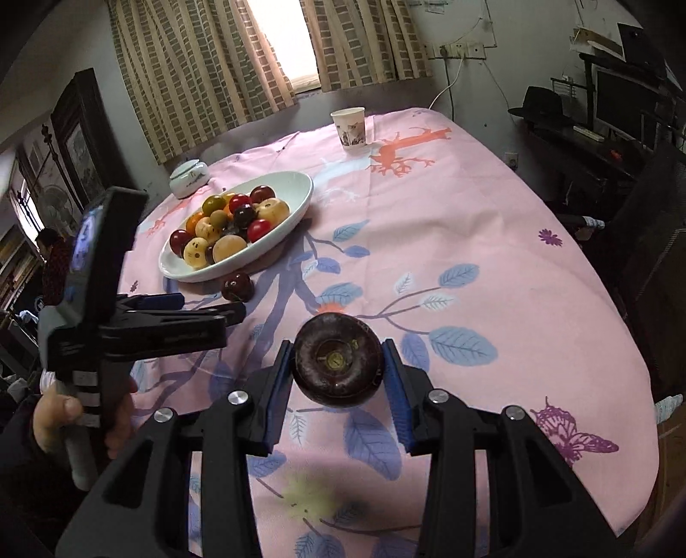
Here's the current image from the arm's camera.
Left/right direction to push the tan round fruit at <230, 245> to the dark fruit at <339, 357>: right.
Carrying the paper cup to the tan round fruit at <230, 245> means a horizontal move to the left in the frame.
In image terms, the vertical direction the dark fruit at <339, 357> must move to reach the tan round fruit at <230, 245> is up.
